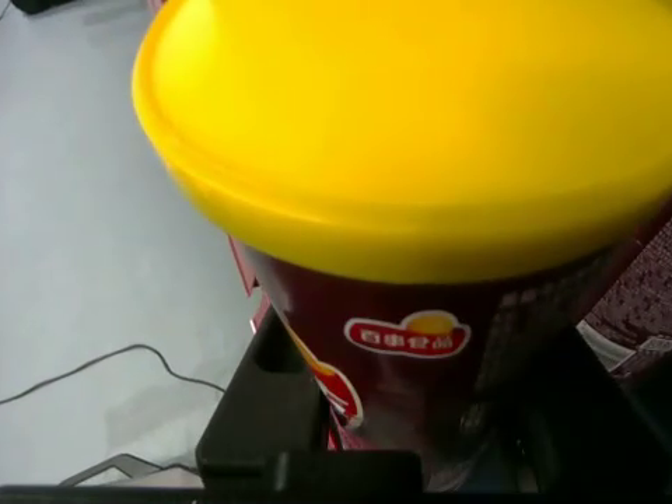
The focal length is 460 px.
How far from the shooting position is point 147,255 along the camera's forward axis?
1347 millimetres

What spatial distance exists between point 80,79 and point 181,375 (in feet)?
4.37

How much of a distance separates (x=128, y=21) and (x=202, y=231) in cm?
122.1

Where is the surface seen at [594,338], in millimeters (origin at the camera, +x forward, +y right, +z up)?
(193, 113, -38)

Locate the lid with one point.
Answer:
(438, 126)

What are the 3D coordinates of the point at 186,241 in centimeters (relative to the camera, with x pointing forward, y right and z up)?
(134.8, -42.7, 2.8)

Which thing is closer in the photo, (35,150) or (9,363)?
(9,363)

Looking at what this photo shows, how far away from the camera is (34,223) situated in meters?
1.49

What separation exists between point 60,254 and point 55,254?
19mm

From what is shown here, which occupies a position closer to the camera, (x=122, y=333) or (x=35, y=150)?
(x=122, y=333)

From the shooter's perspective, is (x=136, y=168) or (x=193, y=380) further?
(x=136, y=168)

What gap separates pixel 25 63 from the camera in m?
1.96

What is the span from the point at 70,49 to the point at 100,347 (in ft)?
4.55

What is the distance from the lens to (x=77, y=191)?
1523mm

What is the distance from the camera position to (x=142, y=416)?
45.03 inches

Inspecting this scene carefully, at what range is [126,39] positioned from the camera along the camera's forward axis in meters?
1.92

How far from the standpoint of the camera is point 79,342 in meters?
1.25

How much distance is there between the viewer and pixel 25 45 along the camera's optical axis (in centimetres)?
204.1
